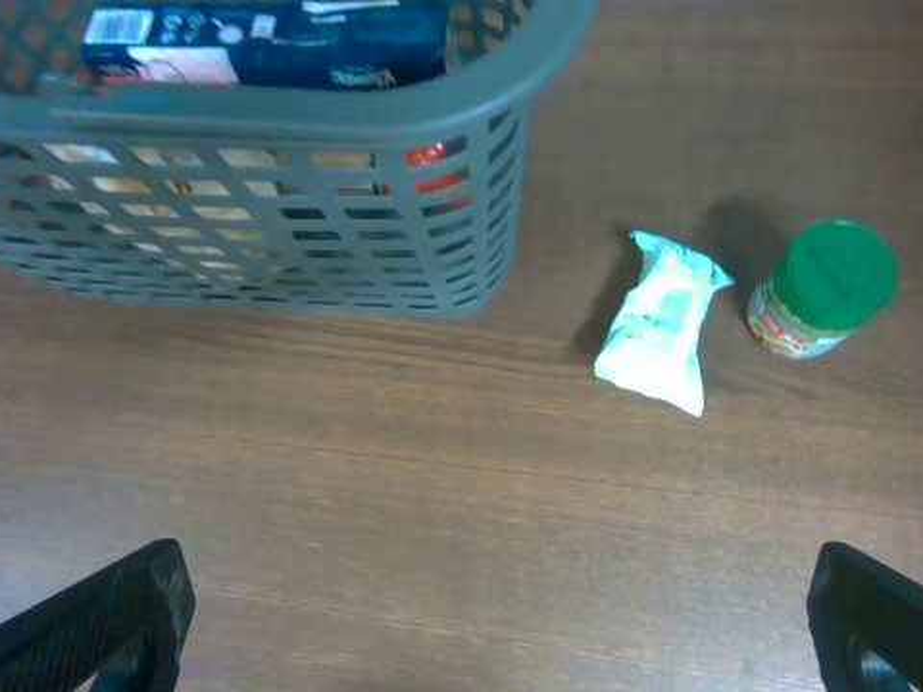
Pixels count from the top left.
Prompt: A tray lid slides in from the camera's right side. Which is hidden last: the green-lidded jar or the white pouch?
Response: the white pouch

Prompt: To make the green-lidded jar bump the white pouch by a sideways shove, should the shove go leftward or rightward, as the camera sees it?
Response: leftward

